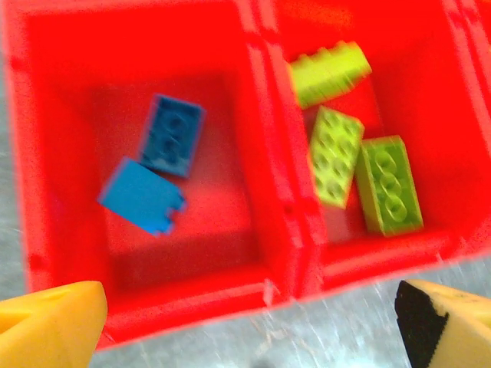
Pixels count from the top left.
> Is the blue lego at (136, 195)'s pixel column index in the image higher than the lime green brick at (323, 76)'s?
no
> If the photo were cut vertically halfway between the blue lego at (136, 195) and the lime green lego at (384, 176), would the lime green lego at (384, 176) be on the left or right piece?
right
